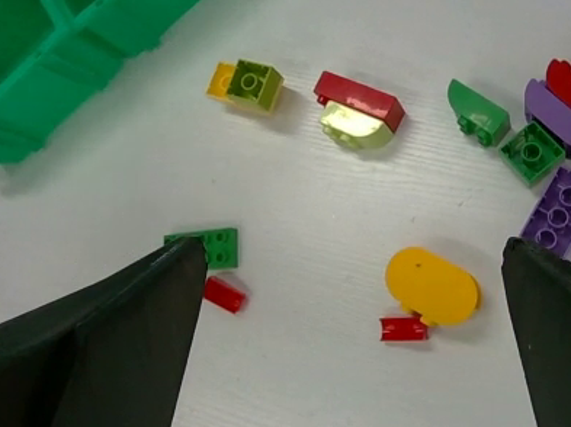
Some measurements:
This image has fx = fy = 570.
From the viewpoint of someone standing in front of the camera but facing away from the lens, on which side, left or right, does the yellow rounded lego located at column 432, row 288 sit relative to the green brick located at column 532, row 153?
1) left 2) right
Answer: 1)
Pulling the green brick located at column 532, row 153 to centre it in the picture: is the trailing edge its right or left side?
1) left 2) right
Answer: 2)
Would a small rightward shift of the gripper, as seen by the wrist camera, take it away from or toward the yellow rounded lego located at column 432, row 288?
1) away from 2) toward
Answer: 2)
